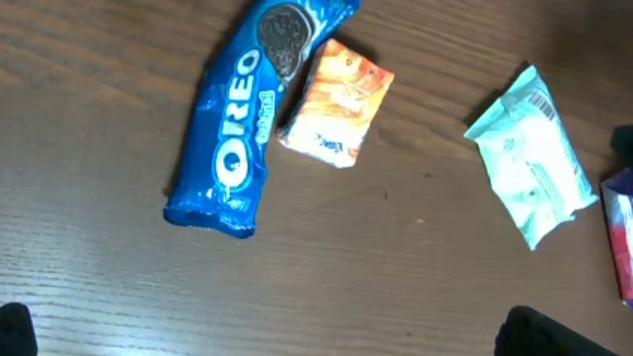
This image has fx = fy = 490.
What's the fingertip-to-target distance if the target is the blue Oreo pack at pixel (305, 6) in centimetres? Looks like 24.8 centimetres.
Do we move right or left to line up with the orange packet at pixel (347, 83)? Should be right.
What is the remaining forward travel for the fingers to reach the orange packet at pixel (347, 83) in centimetres? Roughly 23.5 centimetres ahead of the tips.
